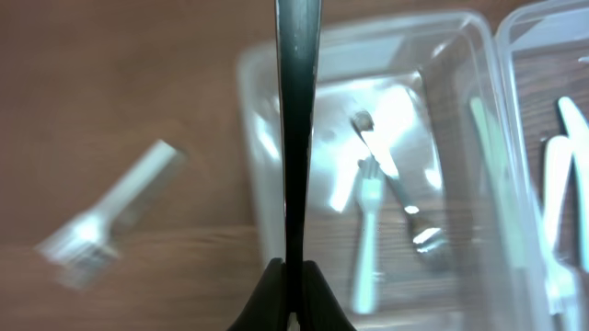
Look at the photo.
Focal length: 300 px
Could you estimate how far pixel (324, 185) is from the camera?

12.5 in

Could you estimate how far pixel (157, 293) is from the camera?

12.8 in

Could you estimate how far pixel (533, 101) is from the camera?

12.0 in

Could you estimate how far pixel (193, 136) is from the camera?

12.9 in

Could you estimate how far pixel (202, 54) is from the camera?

12.9 in

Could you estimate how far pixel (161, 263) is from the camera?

12.8 in

